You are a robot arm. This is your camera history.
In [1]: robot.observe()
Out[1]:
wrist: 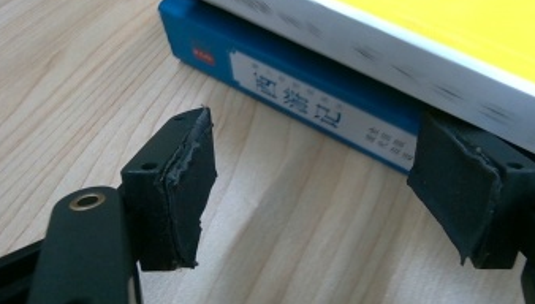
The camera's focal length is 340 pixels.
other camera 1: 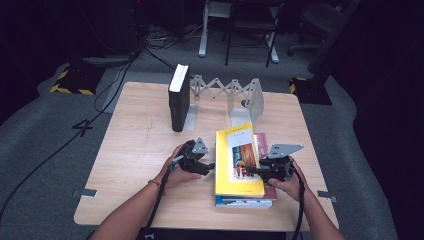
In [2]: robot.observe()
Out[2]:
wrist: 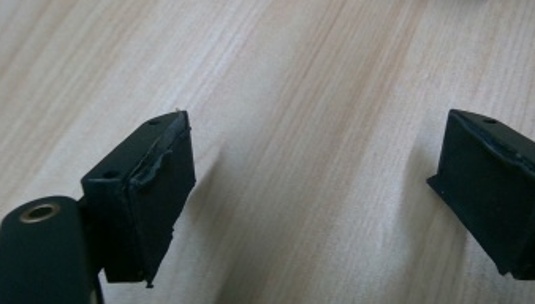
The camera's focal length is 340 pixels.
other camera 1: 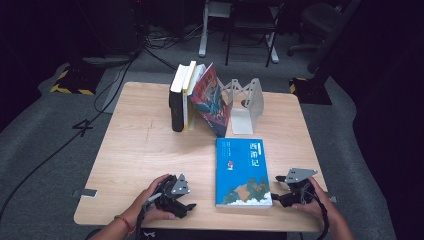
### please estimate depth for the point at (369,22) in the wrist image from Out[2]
0.12m

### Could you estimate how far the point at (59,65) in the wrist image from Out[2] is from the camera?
0.13m

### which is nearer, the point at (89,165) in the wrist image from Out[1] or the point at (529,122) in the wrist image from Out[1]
The point at (529,122) in the wrist image from Out[1]

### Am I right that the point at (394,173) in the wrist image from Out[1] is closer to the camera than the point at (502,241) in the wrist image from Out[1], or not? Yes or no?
No

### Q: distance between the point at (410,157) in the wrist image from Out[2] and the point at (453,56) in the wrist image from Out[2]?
0.04m

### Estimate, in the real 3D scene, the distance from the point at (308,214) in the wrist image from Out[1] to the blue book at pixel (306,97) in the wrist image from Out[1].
0.04m

